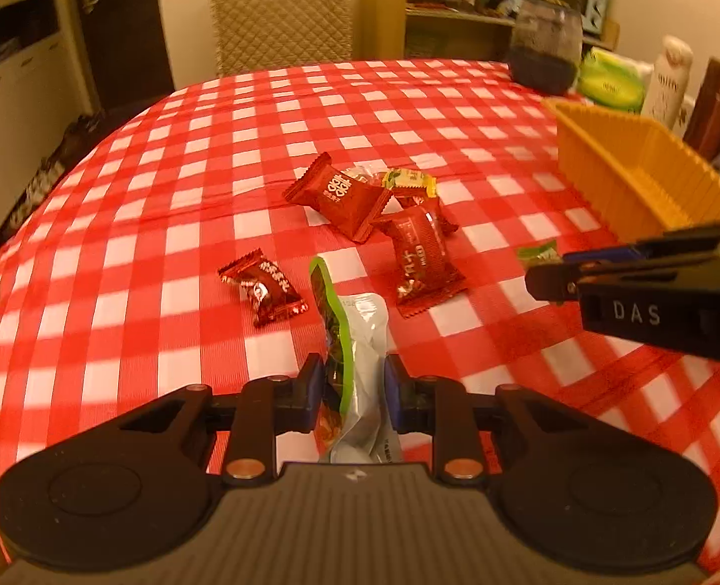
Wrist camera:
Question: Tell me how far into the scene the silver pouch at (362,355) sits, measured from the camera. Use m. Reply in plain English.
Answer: Around 0.141 m.

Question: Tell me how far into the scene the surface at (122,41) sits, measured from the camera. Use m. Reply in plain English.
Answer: Around 1.911 m.

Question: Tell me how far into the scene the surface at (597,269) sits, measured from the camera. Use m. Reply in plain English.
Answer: Around 0.125 m.

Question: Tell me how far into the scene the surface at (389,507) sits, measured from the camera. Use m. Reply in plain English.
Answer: Around 0.053 m.

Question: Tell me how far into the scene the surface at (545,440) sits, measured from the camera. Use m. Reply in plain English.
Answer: Around 0.066 m.

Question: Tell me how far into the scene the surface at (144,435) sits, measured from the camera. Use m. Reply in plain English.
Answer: Around 0.065 m.

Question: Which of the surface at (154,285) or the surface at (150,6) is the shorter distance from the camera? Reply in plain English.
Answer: That's the surface at (154,285).

